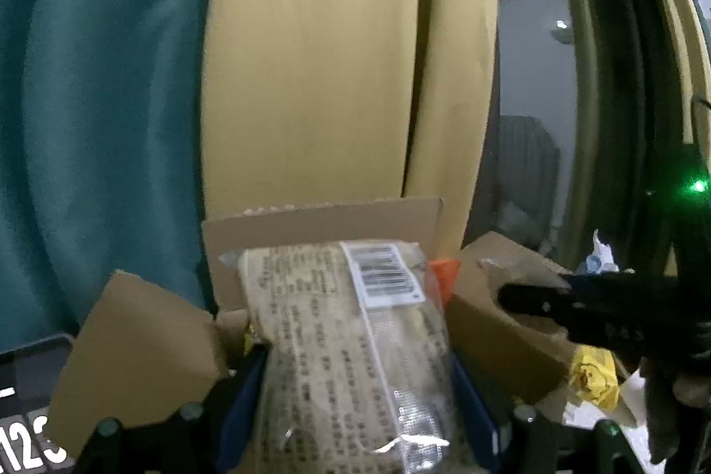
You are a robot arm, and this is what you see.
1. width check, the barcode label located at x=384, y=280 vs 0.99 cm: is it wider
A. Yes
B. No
A
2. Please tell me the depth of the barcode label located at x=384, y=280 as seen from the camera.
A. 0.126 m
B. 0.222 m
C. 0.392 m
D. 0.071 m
A
